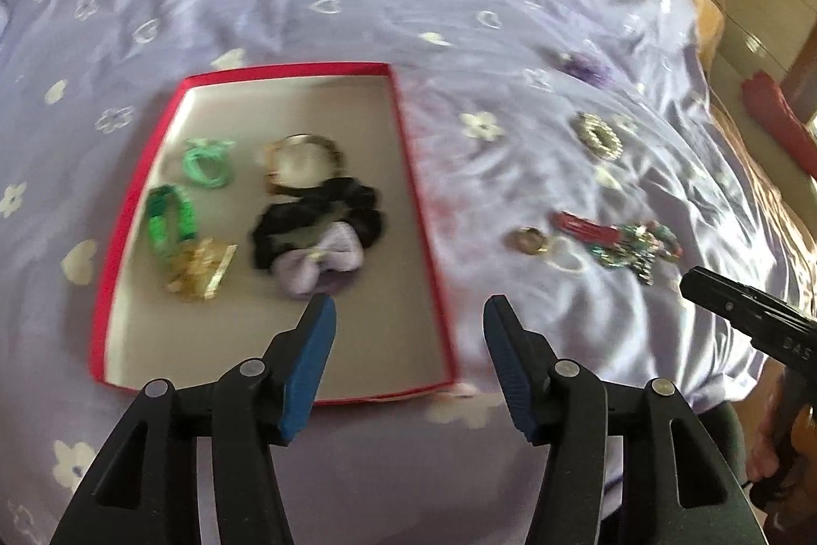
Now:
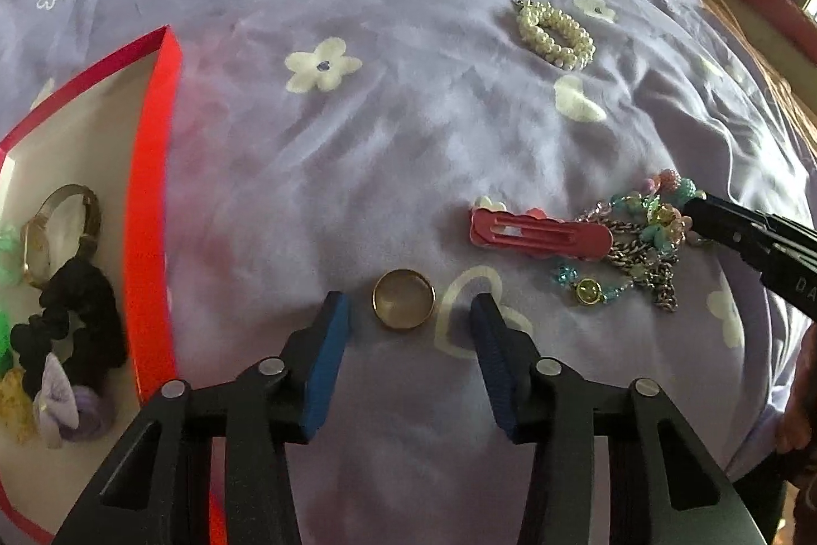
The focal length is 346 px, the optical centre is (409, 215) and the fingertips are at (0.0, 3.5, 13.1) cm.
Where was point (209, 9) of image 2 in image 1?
[401, 60]
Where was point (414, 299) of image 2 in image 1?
[537, 241]
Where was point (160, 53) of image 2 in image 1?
[396, 83]
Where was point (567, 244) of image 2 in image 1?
[599, 235]
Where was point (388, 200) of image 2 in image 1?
[522, 200]
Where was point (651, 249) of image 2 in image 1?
[638, 250]
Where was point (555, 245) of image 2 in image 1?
[594, 235]
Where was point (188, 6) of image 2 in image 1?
[382, 50]
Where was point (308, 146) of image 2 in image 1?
[481, 166]
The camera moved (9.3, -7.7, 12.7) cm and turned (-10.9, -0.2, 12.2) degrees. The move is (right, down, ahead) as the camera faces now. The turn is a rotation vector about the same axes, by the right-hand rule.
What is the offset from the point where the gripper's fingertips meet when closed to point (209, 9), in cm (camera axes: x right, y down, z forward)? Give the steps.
Match in image 1: (401, 60)
Lens distortion: too large to triangulate
Depth by eye ≈ 18.4 cm
Right of the camera ≈ -14.3 cm
Down from the camera ≈ -14.7 cm
From the fingertips = (right, down, depth) - fingertips = (-14.3, -14.7, 18.4) - (0.0, 3.5, 13.1) = (-14.3, -18.2, 5.3) cm
Is that point where the fingertips would close? no
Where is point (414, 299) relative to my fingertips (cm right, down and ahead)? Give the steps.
Match in image 1: (537, 241)
Lens distortion: small
Without the rotation = (537, 241) rotated by (10.9, 0.2, -12.2) degrees = (535, 147)
Parallax in y = 147 - 299 = -152 px
Pixels from centre = 147 - 215 = -68 px
Depth = (focal length * move down - pixels from centre * move ahead) / parallax = (346 * (-7.7) - (-68) * 12.7) / (-152) = (-2664.2 - (-863.6)) / (-152) = -1800.6 / (-152) = 11.8 cm
Right of the camera = (x - centre x) * depth / focal length = (414 - 409) * 11.8 / 346 = 0.2 cm
Down from the camera = (y - centre y) * depth / focal length = (299 - 215) * 11.8 / 346 = 2.9 cm
From the fingertips = (right, down, depth) - fingertips = (0.2, 2.9, 11.8) - (0.0, 3.5, 13.1) = (0.2, -0.6, -1.3) cm
Is that point where the fingertips would close? yes
